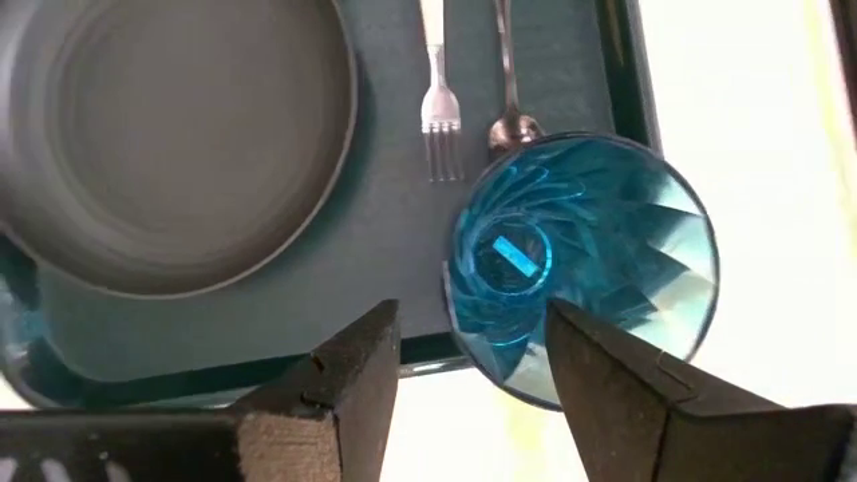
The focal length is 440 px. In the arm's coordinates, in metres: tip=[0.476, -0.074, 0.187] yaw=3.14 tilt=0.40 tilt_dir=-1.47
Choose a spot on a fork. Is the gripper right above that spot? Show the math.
Fork: pixel (438, 113)
Spot straight below the gripper: (462, 279)
Gap right in the picture: about -0.016 m
Gap up in the picture: about 0.115 m
Picture right, in the arm's axes = (cos(yaw), sin(yaw)) = (cos(3.14), sin(3.14)) = (-1.000, 0.002)
Picture up, in the arm's axes = (-sin(yaw), cos(yaw)) = (-0.002, -1.000)
Move = gap right * picture right + gap up * picture up = -0.016 * (-1.000, 0.002) + 0.115 * (-0.002, -1.000) = (0.016, -0.115) m
New position = tip + move = (0.476, -0.074) + (0.016, -0.115) = (0.492, -0.189) m
Distance to move = sqrt(0.016^2 + (-0.115)^2) = 0.116 m
Lined up (within 0.02 m)? 0.116 >= 0.02, so no
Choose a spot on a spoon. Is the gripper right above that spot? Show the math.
Spoon: pixel (516, 129)
Spot straight below the gripper: (462, 279)
Gap right in the picture: about 0.036 m
Gap up in the picture: about 0.102 m
Picture right, in the arm's axes = (cos(yaw), sin(yaw)) = (cos(3.14), sin(3.14)) = (-1.000, 0.002)
Picture up, in the arm's axes = (-sin(yaw), cos(yaw)) = (-0.002, -1.000)
Move = gap right * picture right + gap up * picture up = 0.036 * (-1.000, 0.002) + 0.102 * (-0.002, -1.000) = (-0.036, -0.102) m
New position = tip + move = (0.476, -0.074) + (-0.036, -0.102) = (0.440, -0.176) m
Distance to move = sqrt((-0.036)^2 + (-0.102)^2) = 0.108 m
Lined up (within 0.02 m)? 0.108 >= 0.02, so no
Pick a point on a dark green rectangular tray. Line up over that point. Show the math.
Dark green rectangular tray: pixel (102, 350)
Spot straight below the gripper: (462, 279)
Gap right in the picture: about -0.257 m
Gap up in the picture: about -0.050 m
Picture right, in the arm's axes = (cos(yaw), sin(yaw)) = (cos(3.14), sin(3.14)) = (-1.000, 0.002)
Picture up, in the arm's axes = (-sin(yaw), cos(yaw)) = (-0.002, -1.000)
Move = gap right * picture right + gap up * picture up = -0.257 * (-1.000, 0.002) + (-0.050) * (-0.002, -1.000) = (0.257, 0.049) m
New position = tip + move = (0.476, -0.074) + (0.257, 0.049) = (0.733, -0.025) m
Distance to move = sqrt(0.257^2 + 0.049^2) = 0.262 m
Lined up to begin with (within 0.02 m)? 0.262 >= 0.02, so no
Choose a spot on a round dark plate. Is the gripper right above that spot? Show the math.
Round dark plate: pixel (180, 99)
Spot straight below the gripper: (462, 279)
Gap right in the picture: about -0.198 m
Gap up in the picture: about 0.127 m
Picture right, in the arm's axes = (cos(yaw), sin(yaw)) = (cos(3.14), sin(3.14)) = (-1.000, 0.002)
Picture up, in the arm's axes = (-sin(yaw), cos(yaw)) = (-0.002, -1.000)
Move = gap right * picture right + gap up * picture up = -0.198 * (-1.000, 0.002) + 0.127 * (-0.002, -1.000) = (0.198, -0.127) m
New position = tip + move = (0.476, -0.074) + (0.198, -0.127) = (0.674, -0.201) m
Distance to move = sqrt(0.198^2 + (-0.127)^2) = 0.235 m
Lined up (within 0.02 m)? 0.235 >= 0.02, so no
